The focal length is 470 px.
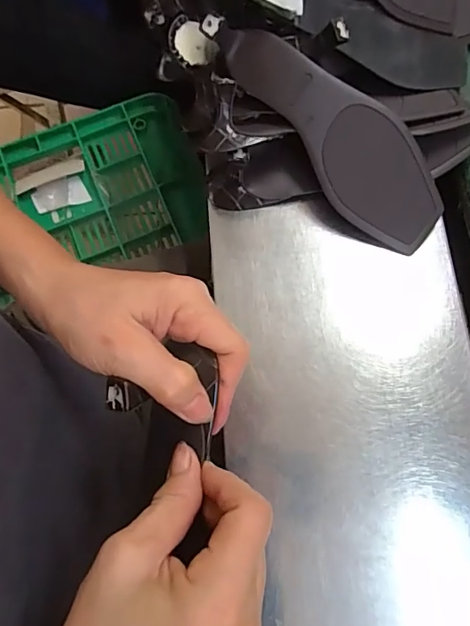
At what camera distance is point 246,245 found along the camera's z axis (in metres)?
0.392

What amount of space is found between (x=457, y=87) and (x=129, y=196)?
45.0 centimetres

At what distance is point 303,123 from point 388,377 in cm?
21.0

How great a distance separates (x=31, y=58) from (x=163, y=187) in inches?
12.20

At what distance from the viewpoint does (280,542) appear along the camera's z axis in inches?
12.56

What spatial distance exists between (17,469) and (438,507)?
0.876ft

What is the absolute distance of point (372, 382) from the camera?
0.344 metres

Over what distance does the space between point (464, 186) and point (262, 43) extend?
0.213 meters

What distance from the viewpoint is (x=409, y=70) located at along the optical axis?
0.404 metres

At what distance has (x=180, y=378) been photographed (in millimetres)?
227

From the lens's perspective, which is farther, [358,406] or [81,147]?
[81,147]

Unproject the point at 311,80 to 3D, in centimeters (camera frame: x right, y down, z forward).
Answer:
(6.3, -18.0, 36.3)

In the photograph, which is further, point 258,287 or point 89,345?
point 258,287

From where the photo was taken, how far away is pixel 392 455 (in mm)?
326

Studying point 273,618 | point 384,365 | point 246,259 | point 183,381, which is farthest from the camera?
point 246,259

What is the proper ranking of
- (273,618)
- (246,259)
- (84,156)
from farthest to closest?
(84,156), (246,259), (273,618)

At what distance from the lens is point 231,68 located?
38.4 centimetres

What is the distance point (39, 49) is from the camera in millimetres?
751

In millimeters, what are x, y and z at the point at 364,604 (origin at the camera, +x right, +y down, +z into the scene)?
(89, 195, 297)

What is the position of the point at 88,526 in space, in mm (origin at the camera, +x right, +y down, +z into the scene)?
(-85, 130, 289)

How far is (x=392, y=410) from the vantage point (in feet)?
1.104

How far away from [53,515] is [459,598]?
0.870 feet

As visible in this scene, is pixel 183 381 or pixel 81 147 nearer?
pixel 183 381
